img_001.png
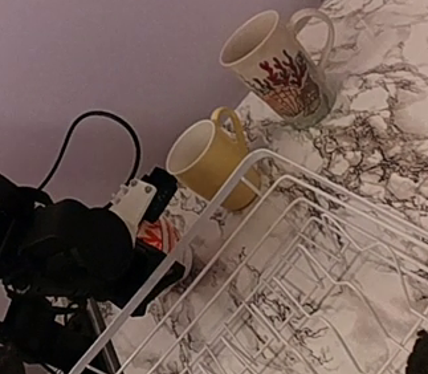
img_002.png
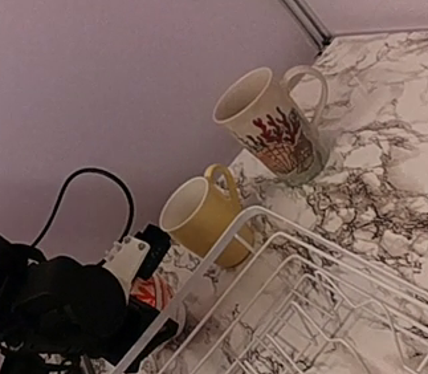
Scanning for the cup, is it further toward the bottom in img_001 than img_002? no
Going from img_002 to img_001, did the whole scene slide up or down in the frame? up
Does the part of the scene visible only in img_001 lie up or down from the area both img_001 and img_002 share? down
